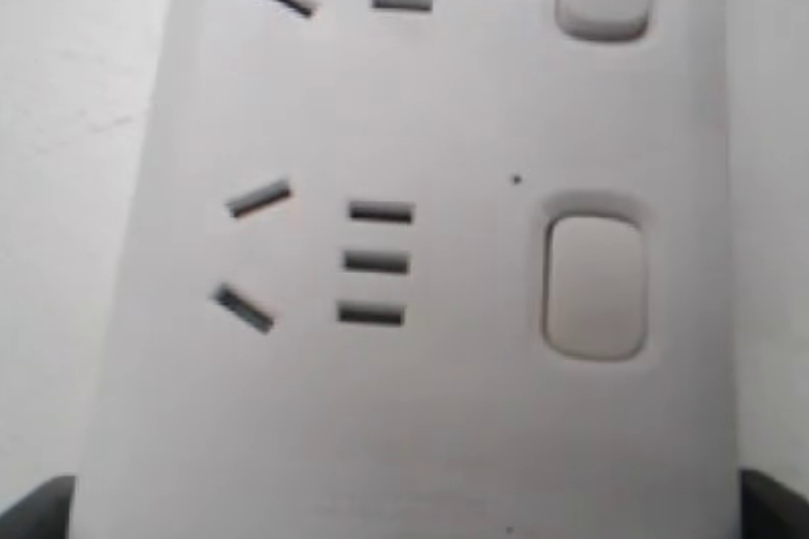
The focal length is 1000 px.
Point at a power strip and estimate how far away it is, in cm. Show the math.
Location: (407, 491)
Opposite edges: (114, 318), (730, 318)
Size in the image = 730 - 114 = 616 px
Actual size ≈ 6.6 cm
Depth = focal length * actual size / size in the image = 1000 * 6.6 / 616 = 10.7 cm
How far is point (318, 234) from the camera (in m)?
0.108
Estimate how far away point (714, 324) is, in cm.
10.7
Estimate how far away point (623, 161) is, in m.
0.113
